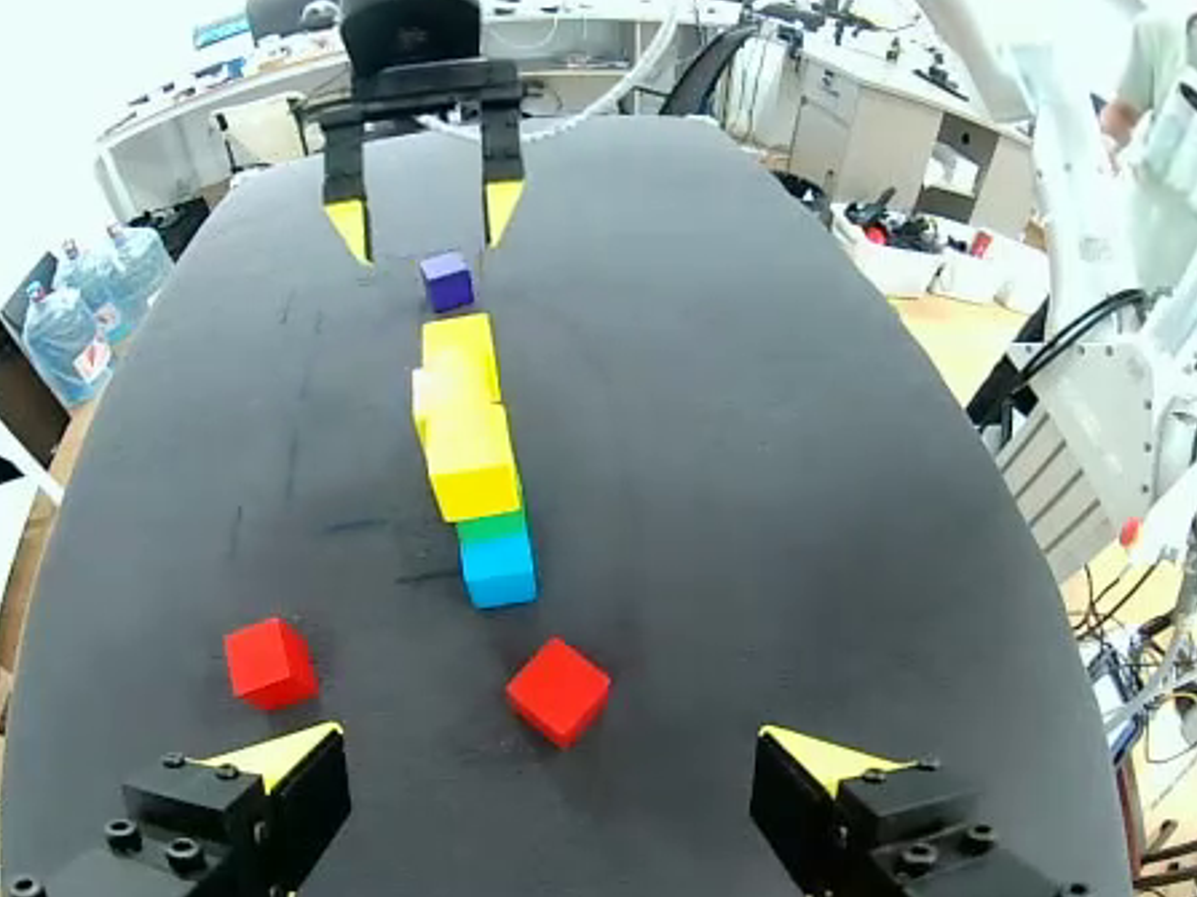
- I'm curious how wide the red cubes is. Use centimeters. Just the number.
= 3.4
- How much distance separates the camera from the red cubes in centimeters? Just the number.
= 21.4
